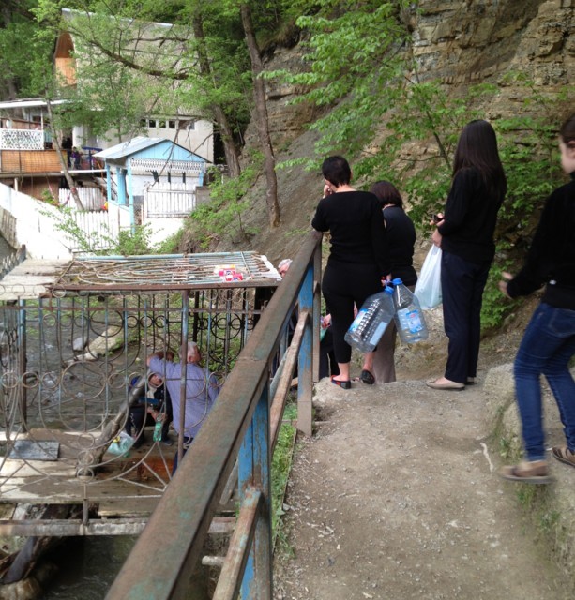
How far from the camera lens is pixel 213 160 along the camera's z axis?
28.7 m

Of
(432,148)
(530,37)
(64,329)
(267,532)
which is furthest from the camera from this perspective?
(64,329)

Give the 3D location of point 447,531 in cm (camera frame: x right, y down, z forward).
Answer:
(72, 104, 279)

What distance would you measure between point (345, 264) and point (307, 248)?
0.66 metres

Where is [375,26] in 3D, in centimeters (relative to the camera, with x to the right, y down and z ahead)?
(88, -274, 620)

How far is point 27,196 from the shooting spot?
2664 cm

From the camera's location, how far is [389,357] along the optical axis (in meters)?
4.92

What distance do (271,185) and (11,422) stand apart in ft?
31.6

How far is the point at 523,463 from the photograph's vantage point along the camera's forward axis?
109 inches

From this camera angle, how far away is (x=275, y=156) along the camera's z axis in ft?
59.9

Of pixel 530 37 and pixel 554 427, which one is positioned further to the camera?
pixel 530 37

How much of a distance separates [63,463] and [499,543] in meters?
5.60

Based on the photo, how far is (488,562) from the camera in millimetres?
2592

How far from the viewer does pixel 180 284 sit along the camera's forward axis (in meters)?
5.68

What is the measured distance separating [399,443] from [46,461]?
4934mm

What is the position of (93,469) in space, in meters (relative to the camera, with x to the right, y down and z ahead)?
(-2.16, 1.88, 6.90)

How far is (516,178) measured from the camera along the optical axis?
598 cm

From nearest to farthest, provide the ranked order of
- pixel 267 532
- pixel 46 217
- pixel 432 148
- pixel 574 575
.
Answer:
1. pixel 267 532
2. pixel 574 575
3. pixel 432 148
4. pixel 46 217

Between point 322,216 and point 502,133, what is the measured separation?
3.43m

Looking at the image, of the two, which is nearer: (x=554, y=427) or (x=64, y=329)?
(x=554, y=427)

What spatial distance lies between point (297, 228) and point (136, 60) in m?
11.8

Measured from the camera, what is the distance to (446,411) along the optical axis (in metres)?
4.03

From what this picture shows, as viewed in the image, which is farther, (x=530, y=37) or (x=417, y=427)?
(x=530, y=37)
